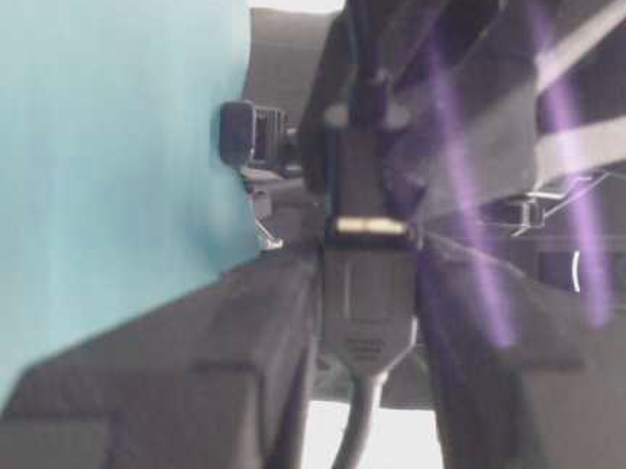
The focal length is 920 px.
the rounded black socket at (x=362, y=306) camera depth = 158 millimeters.
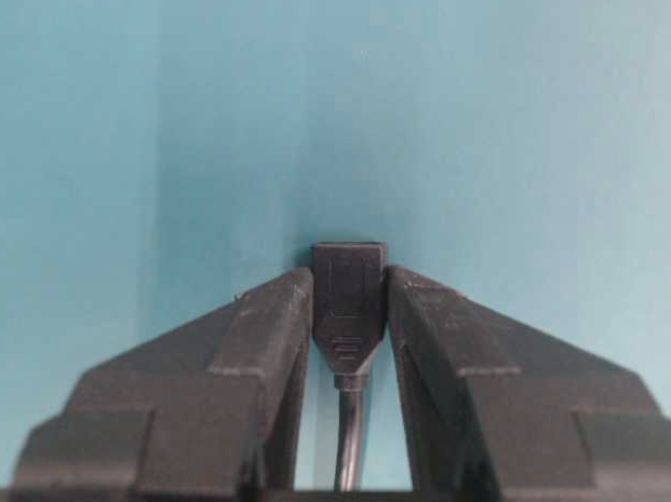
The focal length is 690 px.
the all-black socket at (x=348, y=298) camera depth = 162 millimeters.
